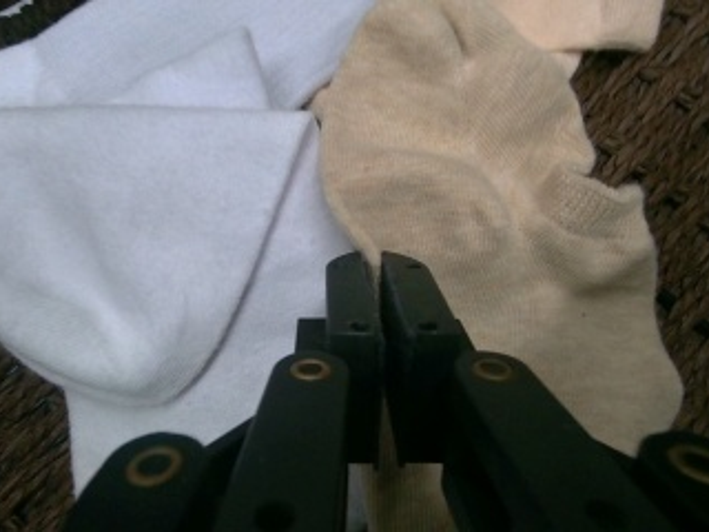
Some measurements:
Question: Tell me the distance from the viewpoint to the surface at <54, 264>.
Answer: 0.100 meters.

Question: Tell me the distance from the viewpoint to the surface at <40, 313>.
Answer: 0.098 meters.

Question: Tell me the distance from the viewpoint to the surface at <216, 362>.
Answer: 0.096 meters.

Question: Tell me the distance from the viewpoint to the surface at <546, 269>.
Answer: 0.107 meters.

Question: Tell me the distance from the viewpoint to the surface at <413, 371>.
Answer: 0.076 meters.

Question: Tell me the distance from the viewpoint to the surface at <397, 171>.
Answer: 0.104 meters.

